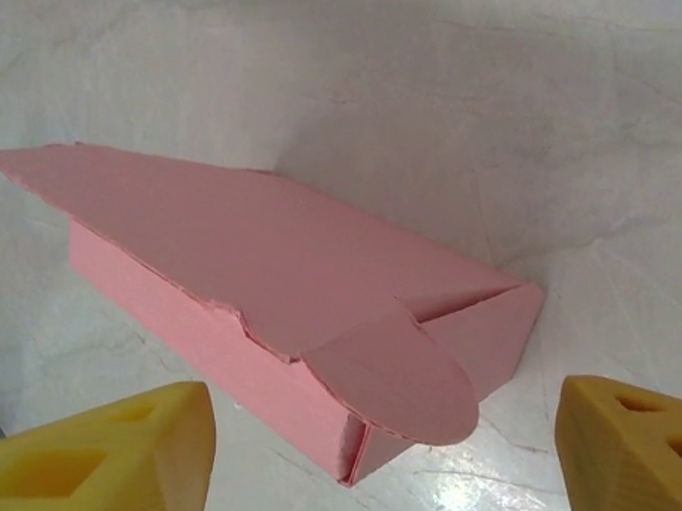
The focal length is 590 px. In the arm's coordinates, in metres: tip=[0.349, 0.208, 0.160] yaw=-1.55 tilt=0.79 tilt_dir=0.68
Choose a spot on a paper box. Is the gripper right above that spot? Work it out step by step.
Paper box: at (361, 337)
Going straight down, the gripper lands at: (591, 330)
Offset right in the image ≈ -0.024 m
Offset up in the image ≈ 0.007 m
Image right, in the arm's axes = (cos(yaw), sin(yaw)) = (cos(-1.55), sin(-1.55)) = (0.021, -1.000)
Image up, in the arm's axes = (-sin(yaw), cos(yaw)) = (1.000, 0.021)
Move = offset right * image right + offset up * image up = -0.024 * (0.021, -1.000) + 0.007 * (1.000, 0.021) = (0.006, 0.024) m
New position = tip + move = (0.349, 0.208) + (0.006, 0.024) = (0.355, 0.232) m
Distance to move = sqrt(0.006^2 + 0.024^2) = 0.025 m
Lined up (within 0.02 m)? 0.025 >= 0.02, so no
